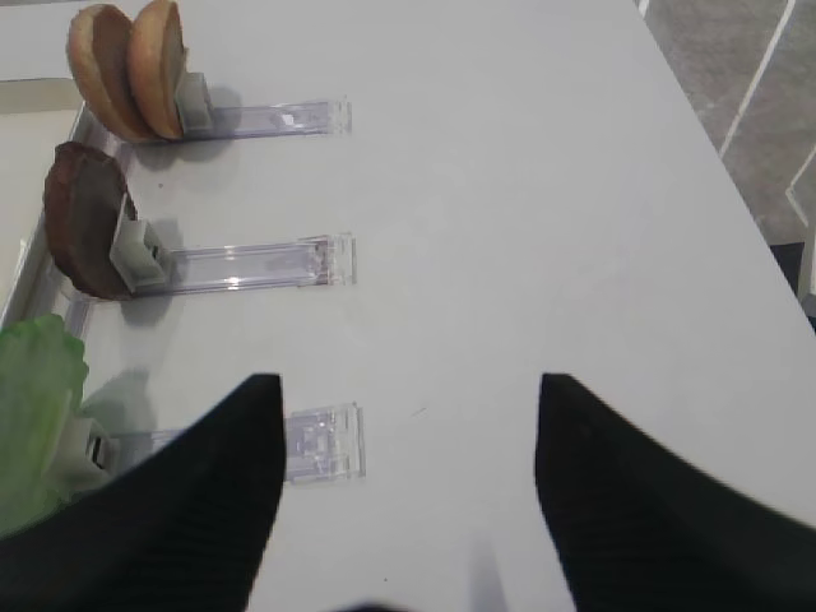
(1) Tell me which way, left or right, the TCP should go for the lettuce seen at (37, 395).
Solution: Left, judging by the image.
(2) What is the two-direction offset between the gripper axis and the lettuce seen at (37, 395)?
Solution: Move 168 millimeters to the left and 83 millimeters down.
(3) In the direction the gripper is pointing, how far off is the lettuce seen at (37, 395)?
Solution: Approximately 143 millimeters.
